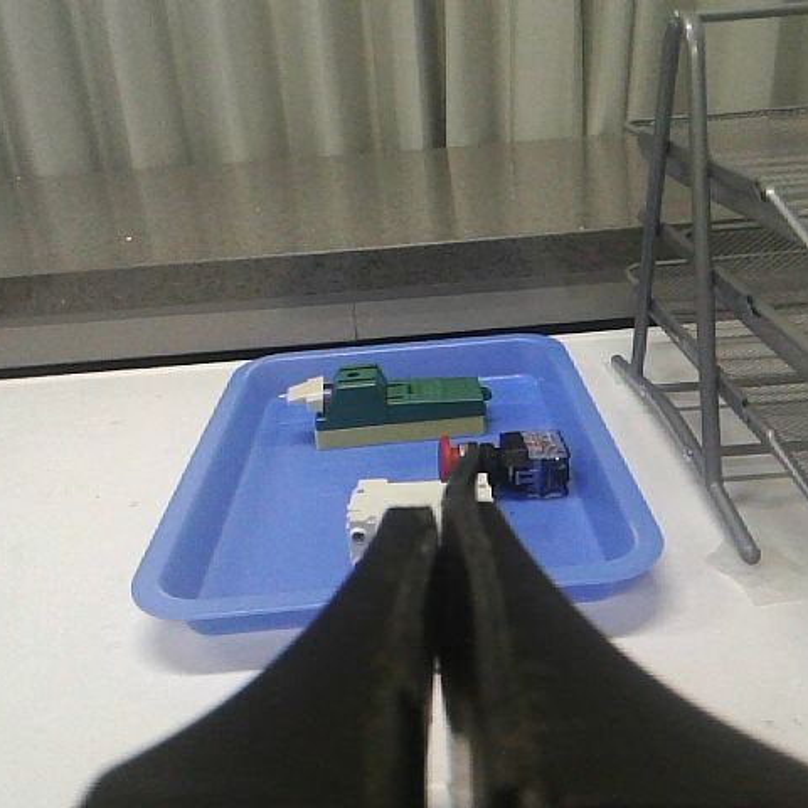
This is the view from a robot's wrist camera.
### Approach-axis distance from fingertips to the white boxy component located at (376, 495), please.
approximately 11.5 inches

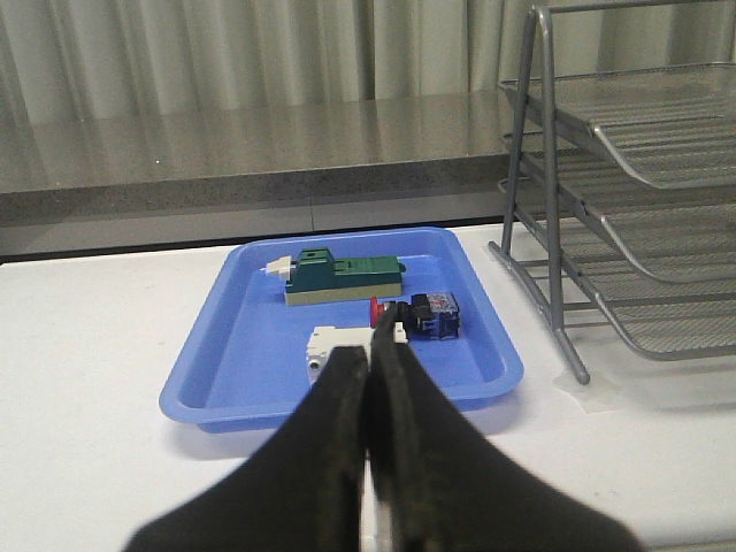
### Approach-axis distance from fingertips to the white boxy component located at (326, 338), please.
approximately 11.5 inches

